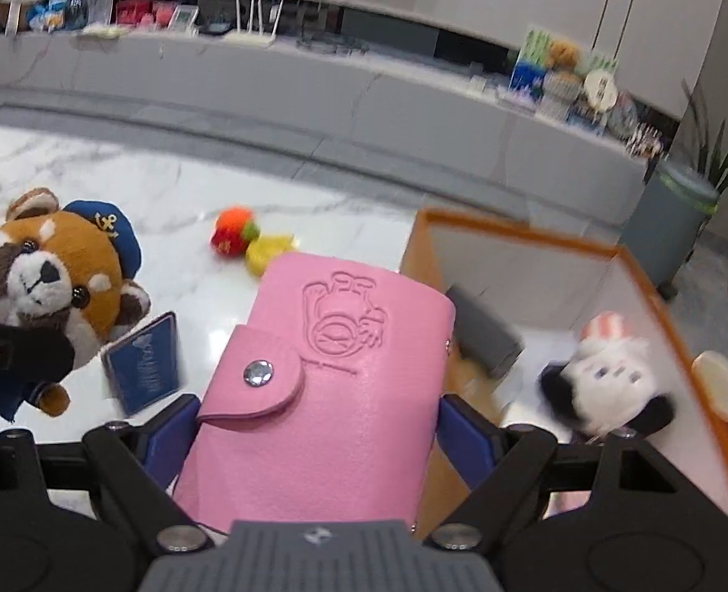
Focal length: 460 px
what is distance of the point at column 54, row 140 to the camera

0.59 metres

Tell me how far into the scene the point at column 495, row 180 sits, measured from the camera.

1.67 metres

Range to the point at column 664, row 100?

1.52 metres

